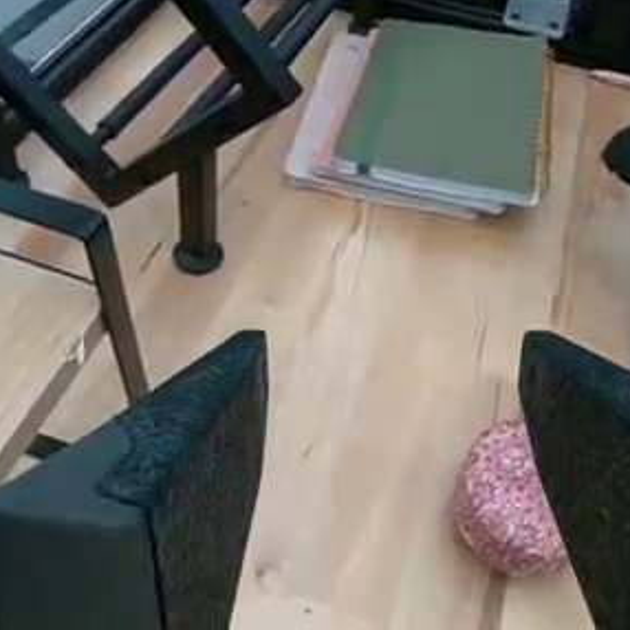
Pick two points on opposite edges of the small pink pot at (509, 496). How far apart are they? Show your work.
Physical size ≈ 5.8 cm
Edges: (477, 436), (522, 576)
Size in pixels = sqrt((522 - 477)^2 + (576 - 436)^2) = 147 px
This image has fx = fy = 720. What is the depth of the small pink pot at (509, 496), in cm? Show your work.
Depth = focal length * physical size / size in pixels = 720 * 5.8 / 147 = 28.4 cm
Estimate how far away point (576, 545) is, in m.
0.088
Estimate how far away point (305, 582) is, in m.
0.303
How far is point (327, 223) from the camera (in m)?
0.447
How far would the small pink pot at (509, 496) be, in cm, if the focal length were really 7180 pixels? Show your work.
Depth = focal length * physical size / size in pixels = 7180 * 5.8 / 147 = 283.3 cm
